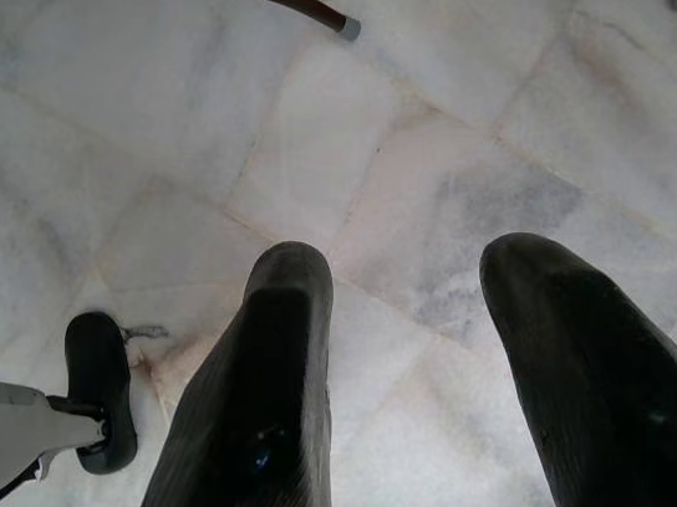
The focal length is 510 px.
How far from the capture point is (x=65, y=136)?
66.0cm

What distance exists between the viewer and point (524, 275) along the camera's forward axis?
0.084 metres

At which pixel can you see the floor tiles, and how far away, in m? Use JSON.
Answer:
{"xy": [443, 112], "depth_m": 0.651}

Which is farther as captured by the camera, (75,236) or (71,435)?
(75,236)

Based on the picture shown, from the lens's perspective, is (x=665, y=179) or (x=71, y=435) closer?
(x=71, y=435)

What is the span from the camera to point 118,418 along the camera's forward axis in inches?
23.53

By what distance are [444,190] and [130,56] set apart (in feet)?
1.490

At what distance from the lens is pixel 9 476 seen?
1.332ft

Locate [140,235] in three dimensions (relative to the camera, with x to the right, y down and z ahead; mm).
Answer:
(-257, -24, 651)

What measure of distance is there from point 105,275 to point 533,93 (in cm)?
60.6

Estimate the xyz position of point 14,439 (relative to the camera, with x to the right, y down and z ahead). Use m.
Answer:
(-0.263, 0.151, 0.412)

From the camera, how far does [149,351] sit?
64.5 cm

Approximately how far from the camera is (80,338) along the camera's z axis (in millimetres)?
612

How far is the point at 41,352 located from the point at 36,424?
237 mm

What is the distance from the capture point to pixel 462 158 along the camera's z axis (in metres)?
0.648

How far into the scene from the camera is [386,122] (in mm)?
652

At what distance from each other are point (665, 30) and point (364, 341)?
571 mm
